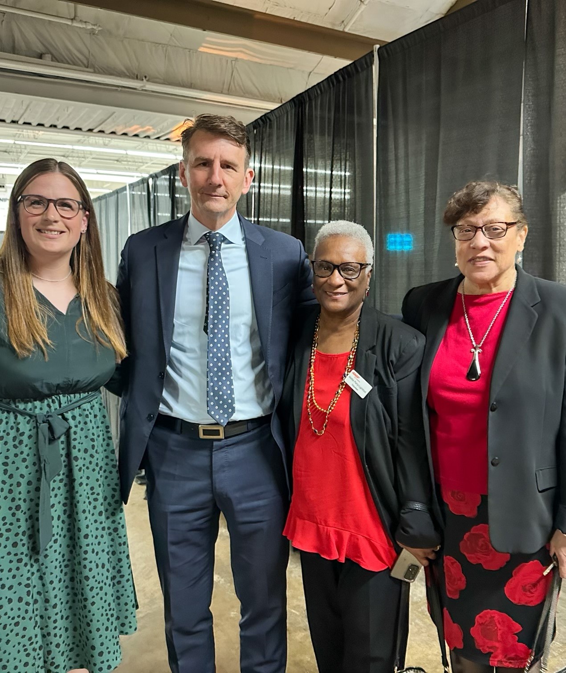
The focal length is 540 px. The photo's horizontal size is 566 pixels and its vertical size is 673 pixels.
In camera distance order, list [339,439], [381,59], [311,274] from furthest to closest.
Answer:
[381,59], [311,274], [339,439]

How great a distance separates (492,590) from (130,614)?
3.84ft

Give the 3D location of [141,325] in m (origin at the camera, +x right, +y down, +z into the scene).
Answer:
(-0.47, -0.04, 1.79)

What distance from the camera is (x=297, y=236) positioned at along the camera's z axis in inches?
140

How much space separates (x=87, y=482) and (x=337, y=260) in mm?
1023

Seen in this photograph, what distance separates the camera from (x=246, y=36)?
3902 millimetres

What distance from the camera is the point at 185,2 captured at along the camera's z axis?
12.1 ft

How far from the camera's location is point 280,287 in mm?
1852

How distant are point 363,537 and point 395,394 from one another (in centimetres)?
43

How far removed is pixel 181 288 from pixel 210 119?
542 mm

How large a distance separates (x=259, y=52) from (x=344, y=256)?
3264 mm

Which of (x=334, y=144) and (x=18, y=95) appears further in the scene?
(x=18, y=95)

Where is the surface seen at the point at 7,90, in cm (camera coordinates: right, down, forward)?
(-196, -175, 387)

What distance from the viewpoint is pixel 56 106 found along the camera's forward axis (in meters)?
4.14

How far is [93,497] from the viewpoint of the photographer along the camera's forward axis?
1.70 metres

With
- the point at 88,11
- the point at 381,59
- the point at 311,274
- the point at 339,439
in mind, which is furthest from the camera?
the point at 88,11

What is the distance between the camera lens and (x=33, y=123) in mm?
4484

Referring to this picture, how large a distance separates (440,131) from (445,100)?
13 cm

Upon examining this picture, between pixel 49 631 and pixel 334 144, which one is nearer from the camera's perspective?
pixel 49 631

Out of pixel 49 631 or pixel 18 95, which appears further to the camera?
pixel 18 95

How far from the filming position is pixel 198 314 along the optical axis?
177cm

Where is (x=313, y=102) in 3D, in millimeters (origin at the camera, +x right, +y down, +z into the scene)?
(184, -1423, 3291)

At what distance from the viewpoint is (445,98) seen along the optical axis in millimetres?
2414
